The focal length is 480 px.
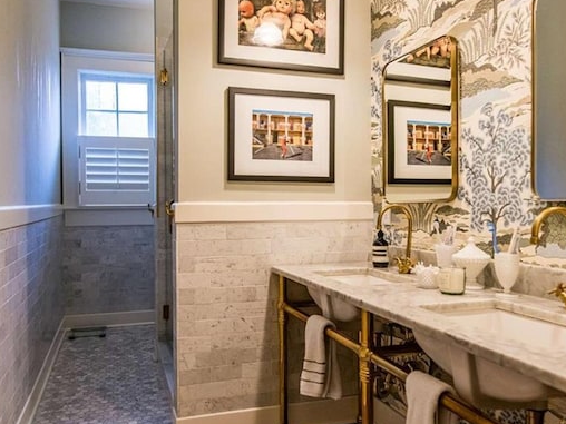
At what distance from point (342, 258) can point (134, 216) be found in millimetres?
2605

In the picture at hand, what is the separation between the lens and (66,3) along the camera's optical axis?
169 inches

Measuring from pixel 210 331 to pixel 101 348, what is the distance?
6.12 ft

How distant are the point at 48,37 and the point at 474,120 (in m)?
3.15

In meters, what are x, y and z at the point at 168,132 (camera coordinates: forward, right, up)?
(3.47, -0.84, 0.58)

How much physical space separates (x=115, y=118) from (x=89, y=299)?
170 centimetres

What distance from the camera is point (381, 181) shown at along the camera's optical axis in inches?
95.7

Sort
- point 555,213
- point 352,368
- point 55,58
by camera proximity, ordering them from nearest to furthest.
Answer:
point 555,213
point 352,368
point 55,58

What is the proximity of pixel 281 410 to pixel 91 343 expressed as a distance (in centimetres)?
221

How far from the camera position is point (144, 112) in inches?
177

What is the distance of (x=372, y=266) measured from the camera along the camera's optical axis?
226cm

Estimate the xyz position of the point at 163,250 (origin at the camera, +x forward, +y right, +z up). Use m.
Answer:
(3.51, -0.89, -0.29)

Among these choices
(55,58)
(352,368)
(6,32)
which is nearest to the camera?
(6,32)

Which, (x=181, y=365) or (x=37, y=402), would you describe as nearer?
(x=181, y=365)

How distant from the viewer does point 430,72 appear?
2031 mm

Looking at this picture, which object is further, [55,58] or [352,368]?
[55,58]

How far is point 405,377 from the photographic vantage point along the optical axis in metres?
1.34

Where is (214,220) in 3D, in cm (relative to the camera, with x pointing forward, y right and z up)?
(225, -32, -4)

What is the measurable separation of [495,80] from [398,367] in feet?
3.47

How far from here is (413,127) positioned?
2139mm

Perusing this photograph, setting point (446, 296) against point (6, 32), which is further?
point (6, 32)

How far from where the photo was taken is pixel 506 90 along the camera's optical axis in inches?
65.3

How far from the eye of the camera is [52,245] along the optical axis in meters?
3.59
